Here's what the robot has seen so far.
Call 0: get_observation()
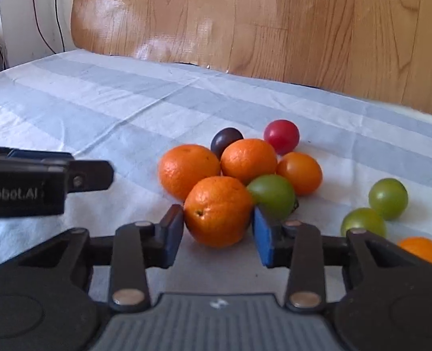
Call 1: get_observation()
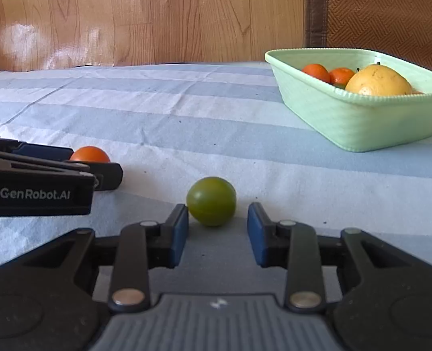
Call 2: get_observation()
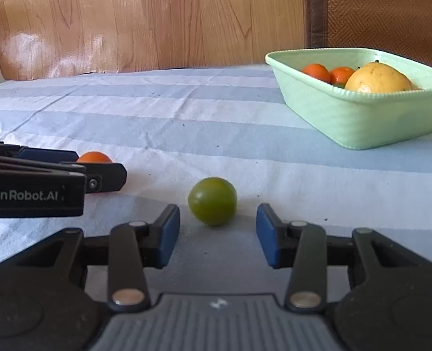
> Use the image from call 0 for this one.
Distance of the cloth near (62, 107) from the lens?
31.8 cm
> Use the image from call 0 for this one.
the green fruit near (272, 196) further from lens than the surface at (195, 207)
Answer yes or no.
yes
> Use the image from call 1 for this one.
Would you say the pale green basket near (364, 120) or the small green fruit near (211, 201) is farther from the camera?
the pale green basket
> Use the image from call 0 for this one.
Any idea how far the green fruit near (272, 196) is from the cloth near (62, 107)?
27.5 cm
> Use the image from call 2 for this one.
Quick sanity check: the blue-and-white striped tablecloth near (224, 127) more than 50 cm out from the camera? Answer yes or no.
no
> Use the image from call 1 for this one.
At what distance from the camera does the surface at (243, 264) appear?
14.9 cm
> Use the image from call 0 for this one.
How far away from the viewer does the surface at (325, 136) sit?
27.7 cm
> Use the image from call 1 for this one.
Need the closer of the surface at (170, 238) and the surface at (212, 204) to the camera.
the surface at (170, 238)
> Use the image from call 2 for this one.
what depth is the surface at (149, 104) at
34.9 cm
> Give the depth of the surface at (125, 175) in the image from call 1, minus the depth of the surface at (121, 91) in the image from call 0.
-14.1 cm
